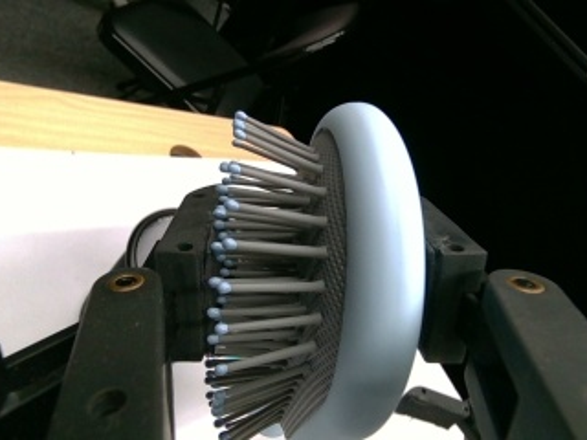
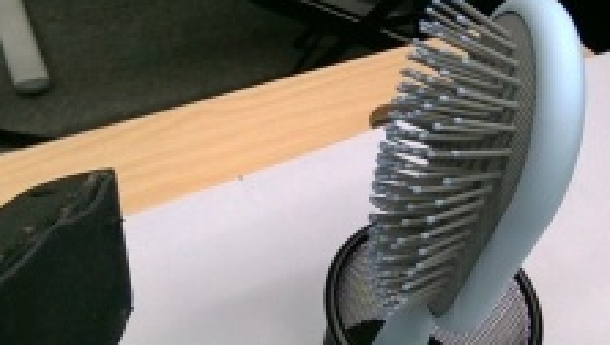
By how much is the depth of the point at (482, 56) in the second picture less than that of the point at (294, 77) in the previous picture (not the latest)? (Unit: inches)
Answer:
50.9
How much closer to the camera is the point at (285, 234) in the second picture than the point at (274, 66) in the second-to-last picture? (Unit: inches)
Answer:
17.6
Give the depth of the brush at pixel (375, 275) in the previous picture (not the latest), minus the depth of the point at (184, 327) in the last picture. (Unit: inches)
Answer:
-9.8
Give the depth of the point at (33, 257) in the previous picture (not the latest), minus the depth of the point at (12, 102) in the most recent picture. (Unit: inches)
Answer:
-41.7
